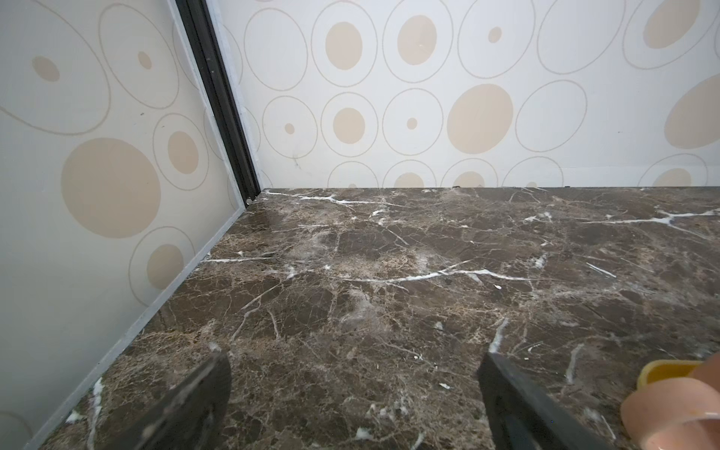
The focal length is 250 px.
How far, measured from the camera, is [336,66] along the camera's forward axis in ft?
1.345

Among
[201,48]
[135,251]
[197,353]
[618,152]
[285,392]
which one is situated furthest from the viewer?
[618,152]

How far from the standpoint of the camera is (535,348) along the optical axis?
21.1 centimetres

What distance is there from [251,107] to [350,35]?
0.208 meters

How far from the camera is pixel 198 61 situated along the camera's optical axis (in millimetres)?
394

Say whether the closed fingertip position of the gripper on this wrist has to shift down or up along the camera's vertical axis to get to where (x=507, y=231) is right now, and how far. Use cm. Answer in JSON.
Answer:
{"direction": "up", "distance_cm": 4.4}

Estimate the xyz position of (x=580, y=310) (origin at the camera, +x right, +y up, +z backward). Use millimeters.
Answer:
(211, -75, -236)

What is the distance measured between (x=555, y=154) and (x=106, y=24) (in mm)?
652

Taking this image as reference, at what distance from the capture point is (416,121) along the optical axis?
17.33 inches

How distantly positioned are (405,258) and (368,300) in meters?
0.076

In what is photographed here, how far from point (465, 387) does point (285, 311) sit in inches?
6.78

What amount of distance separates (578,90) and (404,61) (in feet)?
0.903

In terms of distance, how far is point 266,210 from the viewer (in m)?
0.422

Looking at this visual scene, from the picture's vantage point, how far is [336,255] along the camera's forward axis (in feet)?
1.053

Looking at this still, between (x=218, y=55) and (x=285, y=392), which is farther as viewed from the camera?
(x=218, y=55)

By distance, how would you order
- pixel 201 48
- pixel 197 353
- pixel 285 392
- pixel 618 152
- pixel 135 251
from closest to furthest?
pixel 285 392
pixel 197 353
pixel 135 251
pixel 201 48
pixel 618 152

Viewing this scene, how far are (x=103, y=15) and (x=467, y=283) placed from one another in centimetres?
48.0

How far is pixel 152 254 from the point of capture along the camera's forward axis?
13.00 inches

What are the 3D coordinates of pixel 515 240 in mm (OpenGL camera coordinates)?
(204, -18, -323)

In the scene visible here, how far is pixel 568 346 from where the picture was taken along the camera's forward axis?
0.691 feet

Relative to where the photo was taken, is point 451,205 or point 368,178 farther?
point 368,178

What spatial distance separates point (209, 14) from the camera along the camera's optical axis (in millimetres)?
389

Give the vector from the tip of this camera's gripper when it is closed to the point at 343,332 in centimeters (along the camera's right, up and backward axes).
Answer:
(-1.2, -4.2, -14.1)

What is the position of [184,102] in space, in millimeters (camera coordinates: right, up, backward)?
(-262, 175, -382)

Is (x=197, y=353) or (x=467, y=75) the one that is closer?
(x=197, y=353)

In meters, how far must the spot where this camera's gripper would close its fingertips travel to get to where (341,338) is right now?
0.144

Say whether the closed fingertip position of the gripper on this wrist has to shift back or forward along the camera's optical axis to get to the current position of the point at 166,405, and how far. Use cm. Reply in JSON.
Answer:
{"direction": "back", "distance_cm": 2.6}
